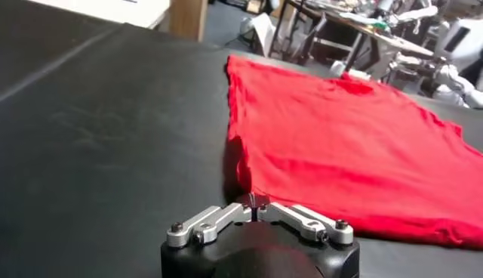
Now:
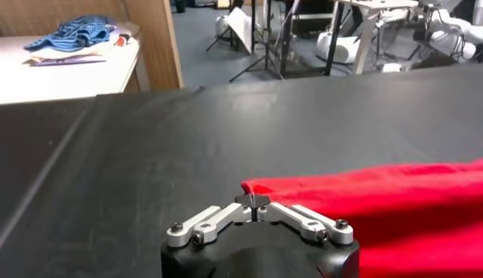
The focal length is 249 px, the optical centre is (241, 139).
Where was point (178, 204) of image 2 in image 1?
[182, 115]
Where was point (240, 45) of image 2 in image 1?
[258, 48]
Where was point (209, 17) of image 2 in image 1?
[236, 15]
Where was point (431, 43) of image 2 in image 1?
[434, 96]
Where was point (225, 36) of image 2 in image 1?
[246, 37]
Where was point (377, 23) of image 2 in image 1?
[391, 64]
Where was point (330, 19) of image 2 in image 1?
[348, 51]
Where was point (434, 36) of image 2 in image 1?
[439, 89]
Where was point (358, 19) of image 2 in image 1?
[375, 58]
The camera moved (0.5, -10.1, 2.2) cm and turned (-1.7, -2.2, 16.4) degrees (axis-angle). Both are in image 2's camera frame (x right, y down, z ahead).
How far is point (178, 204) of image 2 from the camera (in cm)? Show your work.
Match in image 1: (182, 115)
Lens distortion: small
Without the rotation = (182, 115) rotated by (1.7, 2.2, -16.4) degrees = (186, 124)
Parallax in y = 124 − 204 = -80 px
Pixels from centre = 124 − 139 = -15 px
Depth = (focal length × move down − pixels from centre × move ahead) / parallax = (249 × (-10.1) − (-15) × 2.2) / (-80) = (-2514.9 − (-33)) / (-80) = -2481.9 / (-80) = 31.0 cm
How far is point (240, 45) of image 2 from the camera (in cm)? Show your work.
Match in image 1: (258, 48)
Lens distortion: small
Without the rotation = (258, 48) rotated by (1.7, 2.2, -16.4) degrees = (240, 37)
Parallax in y = 37 − 45 = -8 px, too small to triangulate
Depth by eye ≈ 326.6 cm
